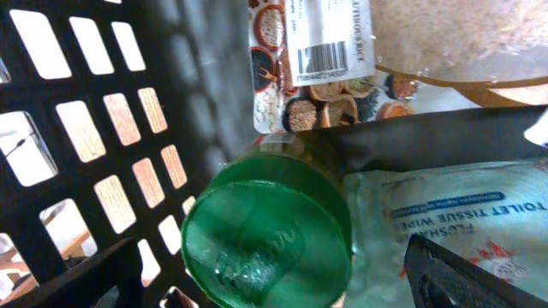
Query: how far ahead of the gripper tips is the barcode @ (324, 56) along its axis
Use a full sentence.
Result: Depth-wise, along the approach, the barcode @ (324, 56) lies in front of the fingers by 5.7 centimeters.
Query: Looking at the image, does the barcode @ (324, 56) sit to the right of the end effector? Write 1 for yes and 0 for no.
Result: 1
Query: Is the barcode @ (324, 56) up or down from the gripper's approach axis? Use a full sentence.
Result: In gripper coordinates, pointing straight at the barcode @ (324, 56) requires the gripper to move up.
